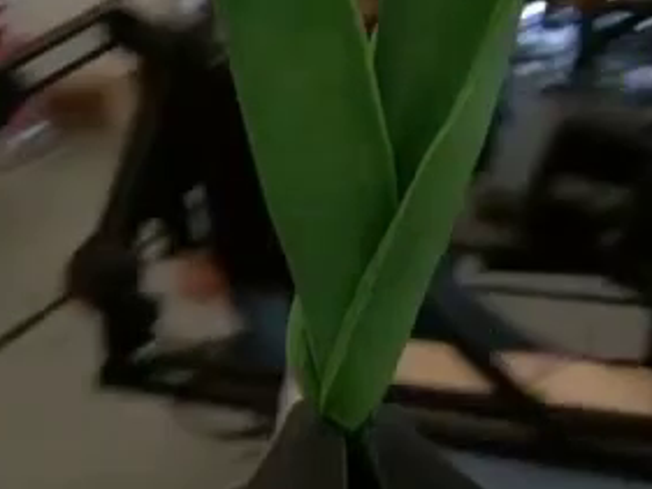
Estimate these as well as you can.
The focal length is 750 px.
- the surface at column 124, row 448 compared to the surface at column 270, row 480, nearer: surface at column 270, row 480
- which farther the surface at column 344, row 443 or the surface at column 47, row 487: surface at column 47, row 487
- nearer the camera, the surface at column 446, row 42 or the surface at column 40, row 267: surface at column 446, row 42
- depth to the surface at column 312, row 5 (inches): 3.4
